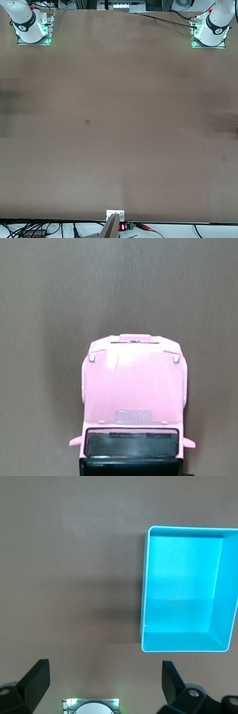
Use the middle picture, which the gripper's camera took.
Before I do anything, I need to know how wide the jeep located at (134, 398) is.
0.049 m
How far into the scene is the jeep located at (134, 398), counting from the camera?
0.144 m
